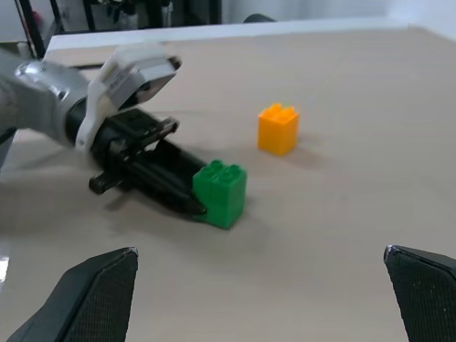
Going from the bottom of the image toward the top, which do you get to later: the green cube near (x=220, y=194) or the yellow-orange cube near (x=278, y=128)?
The yellow-orange cube
With image rows numbered from the top starting at zero, is the row number of the green cube near (x=220, y=194) smaller than that of the yellow-orange cube near (x=278, y=128)?
No
